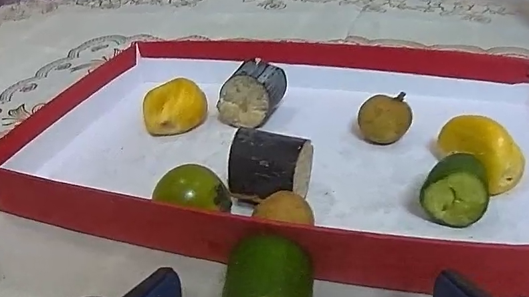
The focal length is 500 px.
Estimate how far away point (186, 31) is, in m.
0.518
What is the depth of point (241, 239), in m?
0.192
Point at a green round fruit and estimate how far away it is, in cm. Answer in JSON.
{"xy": [188, 185], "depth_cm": 21.3}
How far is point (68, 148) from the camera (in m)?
0.308
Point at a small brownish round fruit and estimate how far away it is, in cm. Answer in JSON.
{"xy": [285, 205], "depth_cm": 21.0}
